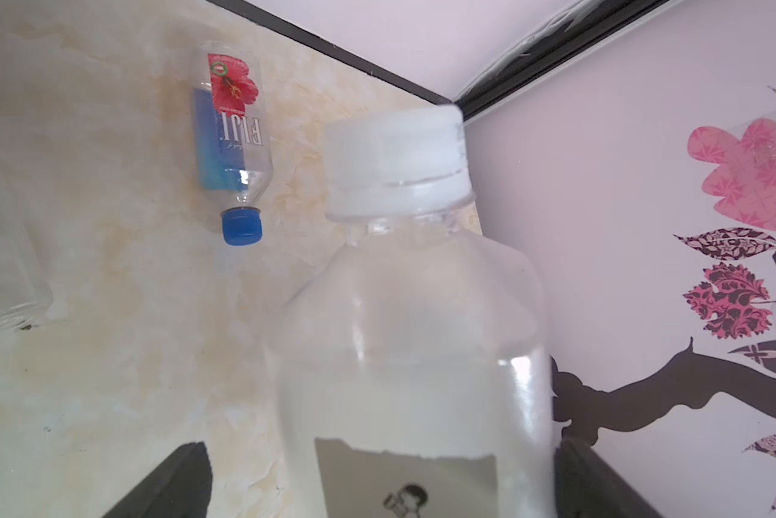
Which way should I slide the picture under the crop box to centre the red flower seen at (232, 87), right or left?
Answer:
Right
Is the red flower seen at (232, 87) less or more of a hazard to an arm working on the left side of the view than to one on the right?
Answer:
More
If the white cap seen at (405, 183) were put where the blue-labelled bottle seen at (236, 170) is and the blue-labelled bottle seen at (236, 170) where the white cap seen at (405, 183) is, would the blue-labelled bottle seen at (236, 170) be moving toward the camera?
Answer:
Yes
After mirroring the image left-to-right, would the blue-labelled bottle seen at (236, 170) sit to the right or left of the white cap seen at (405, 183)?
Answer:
Right
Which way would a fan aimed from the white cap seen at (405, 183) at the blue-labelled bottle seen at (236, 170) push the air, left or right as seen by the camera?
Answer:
Left
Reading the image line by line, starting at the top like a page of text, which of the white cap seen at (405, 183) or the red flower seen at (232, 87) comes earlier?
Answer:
The red flower
